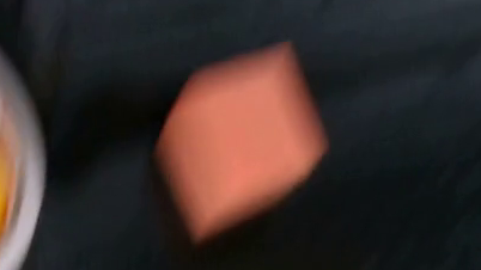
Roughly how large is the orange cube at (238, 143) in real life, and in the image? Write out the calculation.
True size ≈ 6.3 cm
Edges: (208, 67), (266, 210)
Apparent size = √((266 - 208)² + (210 - 67)²) = 154 px
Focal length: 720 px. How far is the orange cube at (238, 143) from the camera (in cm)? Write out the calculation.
Distance from the camera = focal length × true size / apparent size = 720 × 6.3 / 154 = 29.5 cm
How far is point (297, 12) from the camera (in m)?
0.323
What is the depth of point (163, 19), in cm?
29.5
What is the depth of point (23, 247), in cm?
25.2
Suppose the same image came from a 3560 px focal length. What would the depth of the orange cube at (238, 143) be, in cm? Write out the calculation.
Distance from the camera = focal length × true size / apparent size = 3560 × 6.3 / 154 = 145.6 cm
